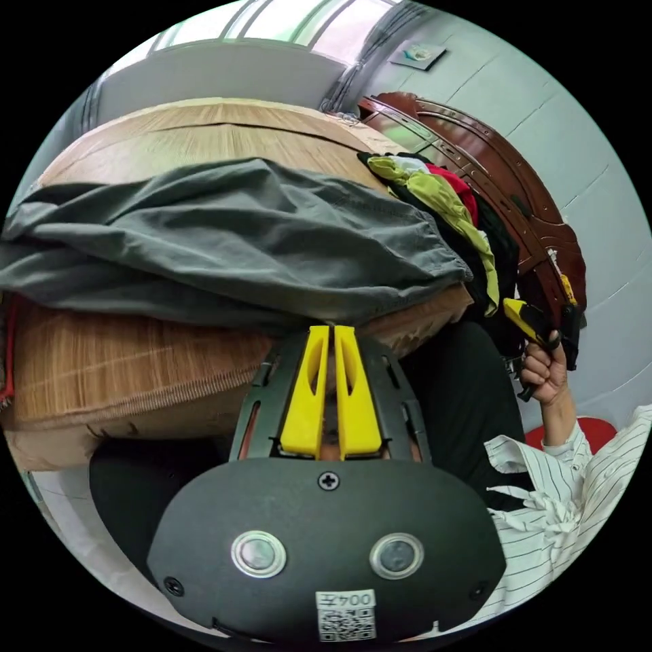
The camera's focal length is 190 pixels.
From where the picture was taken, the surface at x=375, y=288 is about 22.9 cm away.
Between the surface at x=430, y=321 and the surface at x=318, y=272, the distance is 24.6 cm.
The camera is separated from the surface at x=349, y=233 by 21.7 cm.
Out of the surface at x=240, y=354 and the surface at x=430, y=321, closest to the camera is the surface at x=240, y=354.
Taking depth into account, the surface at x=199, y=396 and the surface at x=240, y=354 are 5.6 cm apart.
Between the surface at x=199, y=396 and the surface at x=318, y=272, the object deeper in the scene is the surface at x=318, y=272.
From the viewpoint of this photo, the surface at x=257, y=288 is 16.1 cm away.
